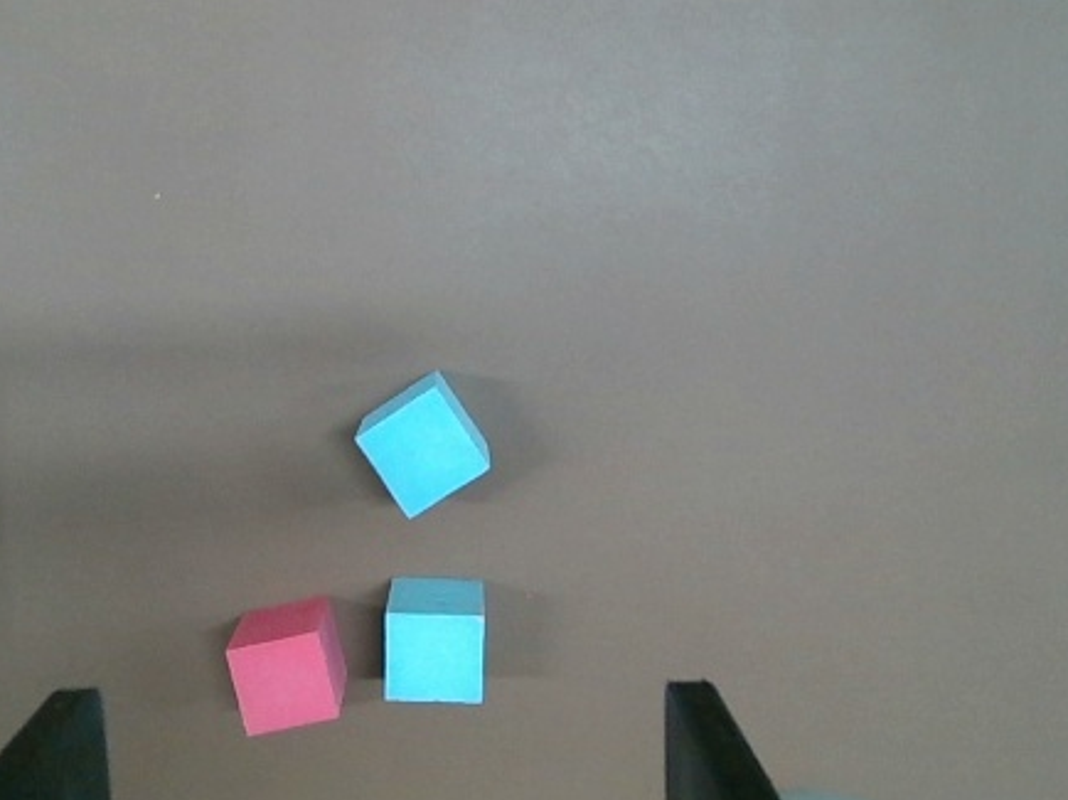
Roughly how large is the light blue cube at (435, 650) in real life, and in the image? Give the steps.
True size ≈ 7.7 cm
Endpoints: (435, 579), (435, 702)
Size in the image = 702 - 579 = 123 px
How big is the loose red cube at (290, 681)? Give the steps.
True size ≈ 7.8 cm
Endpoints: (274, 605), (300, 726)
Size in the image = sqrt((300 - 274)^2 + (726 - 605)^2) = 124 px
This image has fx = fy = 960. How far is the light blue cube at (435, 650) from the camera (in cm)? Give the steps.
Depth = focal length * true size / size in the image = 960 * 7.7 / 123 = 60.1 cm
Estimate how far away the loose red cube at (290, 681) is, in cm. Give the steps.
Depth = focal length * true size / size in the image = 960 * 7.8 / 124 = 60.4 cm
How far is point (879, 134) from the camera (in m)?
0.60
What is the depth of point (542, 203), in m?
0.60
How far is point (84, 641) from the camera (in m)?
0.65
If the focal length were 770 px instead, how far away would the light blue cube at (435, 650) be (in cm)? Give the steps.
Depth = focal length * true size / size in the image = 770 * 7.7 / 123 = 48.2 cm
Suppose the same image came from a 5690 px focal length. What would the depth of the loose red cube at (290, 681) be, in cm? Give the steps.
Depth = focal length * true size / size in the image = 5690 * 7.8 / 124 = 357.9 cm
